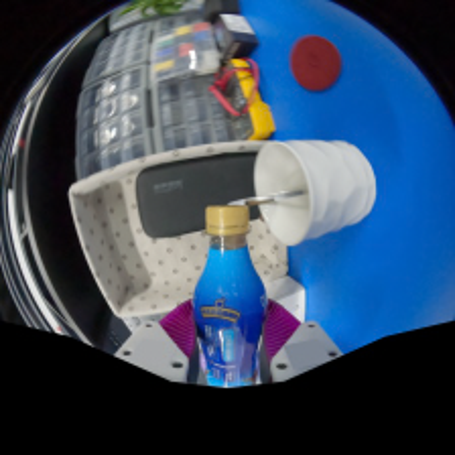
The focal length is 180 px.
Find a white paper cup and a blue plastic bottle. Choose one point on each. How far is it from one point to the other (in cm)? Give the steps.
White paper cup: pixel (319, 187), depth ≈ 9.6 cm
Blue plastic bottle: pixel (228, 295), depth ≈ 9.6 cm
Difference across the image ≈ 8.4 cm
Depth difference = 9.6 - 9.6 = 0.0 cm
Straight-line distance = √(difference across the image² + depth difference²) = √(8.4² + 0.0²) = 8.4 cm
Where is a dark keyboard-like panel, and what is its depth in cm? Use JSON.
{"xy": [126, 98], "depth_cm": 24.7}
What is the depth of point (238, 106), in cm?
25.6
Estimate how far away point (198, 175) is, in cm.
24.0
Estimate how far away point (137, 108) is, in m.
0.26
